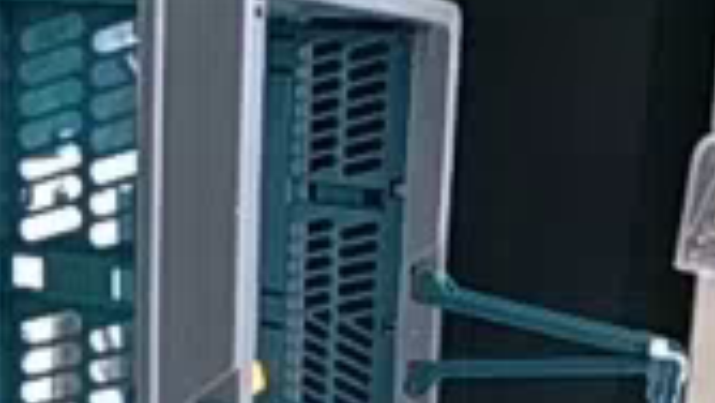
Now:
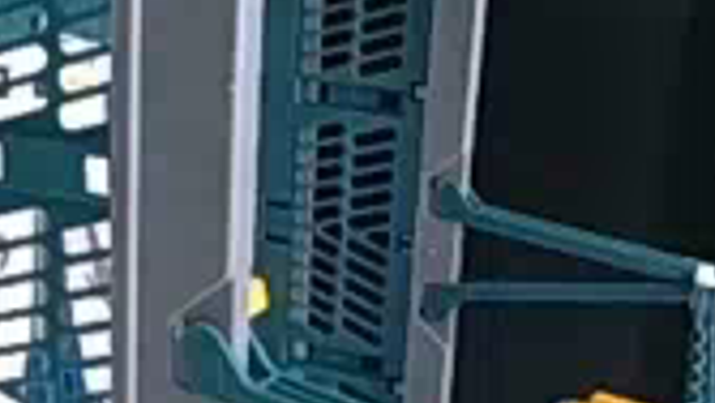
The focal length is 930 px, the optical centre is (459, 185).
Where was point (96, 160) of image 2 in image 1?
[122, 271]
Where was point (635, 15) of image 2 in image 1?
[597, 106]
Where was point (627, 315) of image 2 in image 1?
[594, 386]
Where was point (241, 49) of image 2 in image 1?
[244, 180]
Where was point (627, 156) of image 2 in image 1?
[595, 236]
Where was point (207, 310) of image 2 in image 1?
[218, 396]
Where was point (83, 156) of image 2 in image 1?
[111, 268]
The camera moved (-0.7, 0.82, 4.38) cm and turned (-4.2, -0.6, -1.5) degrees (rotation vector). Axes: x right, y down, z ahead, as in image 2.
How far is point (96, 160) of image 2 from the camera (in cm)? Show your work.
Match in image 1: (122, 271)
Lens distortion: small
With the camera's turn undone = (122, 271) rotated by (4.2, 0.6, 1.5) degrees = (133, 194)
Shift in x = 133 − 96 = 37 px
Pixels from centre = 133 − 459 = -326 px
Depth = (focal length × move right − pixels from centre × move ahead) ÷ shift = (930 × (-0.7) − (-326) × 4.38) ÷ 37 = (-651 − (-1427.88)) ÷ 37 = 776.88 ÷ 37 = 21.0 cm
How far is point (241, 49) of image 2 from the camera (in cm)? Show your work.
Match in image 1: (244, 180)
Lens distortion: small
With the camera's turn undone = (244, 180) rotated by (4.2, 0.6, 1.5) degrees = (255, 106)
Shift in y = 106 − 49 = 57 px
Pixels from centre = 106 − 185 = -79 px
Depth = (focal length × move down − pixels from centre × move ahead) ÷ shift = (930 × 0.82 − (-79) × 4.38) ÷ 57 = (762.6 − (-346.02)) ÷ 57 = 1108.62 ÷ 57 = 19.4 cm
